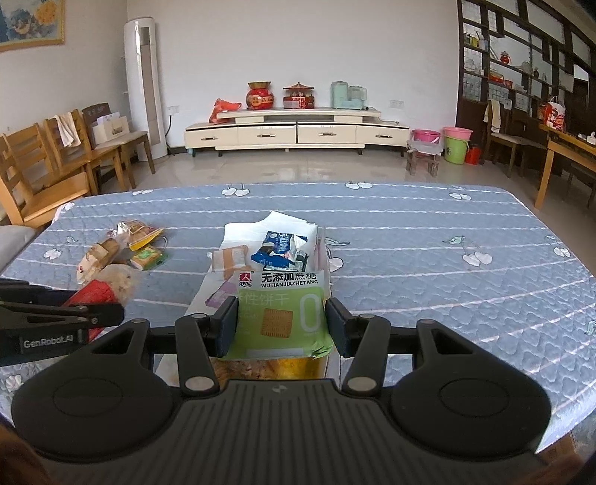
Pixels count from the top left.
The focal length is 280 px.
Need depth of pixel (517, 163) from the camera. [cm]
221.2 cm
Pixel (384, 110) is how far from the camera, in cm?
245.3 cm
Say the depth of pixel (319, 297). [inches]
5.1 in
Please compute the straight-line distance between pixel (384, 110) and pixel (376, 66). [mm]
472 mm
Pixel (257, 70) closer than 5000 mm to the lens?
yes
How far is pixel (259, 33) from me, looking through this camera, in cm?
211.2 cm
